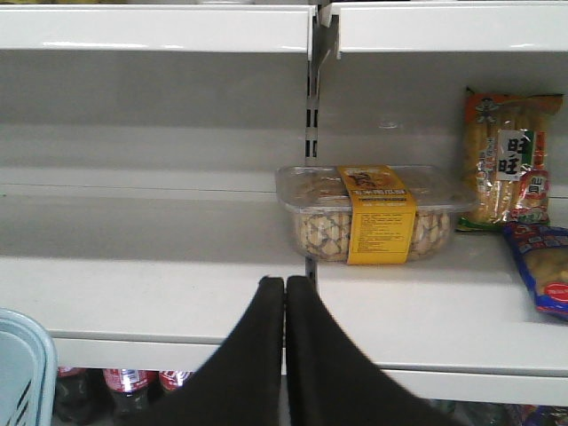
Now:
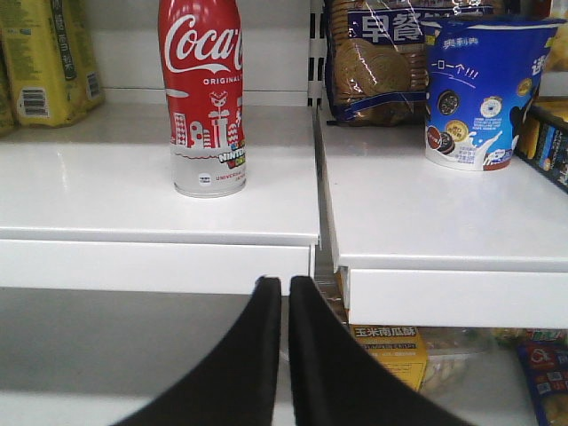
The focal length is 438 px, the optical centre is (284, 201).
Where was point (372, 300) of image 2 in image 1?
[359, 32]
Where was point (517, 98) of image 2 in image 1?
out of view
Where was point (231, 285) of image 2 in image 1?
[245, 44]
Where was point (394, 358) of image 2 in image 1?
[386, 209]
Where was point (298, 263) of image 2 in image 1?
[300, 23]
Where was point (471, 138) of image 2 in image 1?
out of view
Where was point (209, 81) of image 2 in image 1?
out of view
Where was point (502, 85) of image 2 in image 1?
out of view
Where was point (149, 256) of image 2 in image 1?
[180, 19]
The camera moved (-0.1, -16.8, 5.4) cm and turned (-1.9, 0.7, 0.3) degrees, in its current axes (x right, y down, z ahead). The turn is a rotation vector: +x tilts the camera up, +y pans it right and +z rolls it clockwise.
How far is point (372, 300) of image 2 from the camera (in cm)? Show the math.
Same point in image 1: (359, 32)
Lens distortion: small
With the camera's turn undone = (359, 32) rotated by (1.9, -0.7, -0.3) degrees = (354, 15)
Shift in y = 15 - 300 = -285 px
Pixels from centre = 15 - 201 = -186 px
Depth = (focal length * move down - pixels from centre * move ahead) / shift = (438 * (-16.8) - (-186) * 5.4) / (-285) = (-7358.4 - (-1004.4)) / (-285) = -6354 / (-285) = 22.3 cm
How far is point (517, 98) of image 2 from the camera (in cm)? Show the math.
Same point in image 1: out of view, so can't triangulate
Depth ≈ 31.7 cm
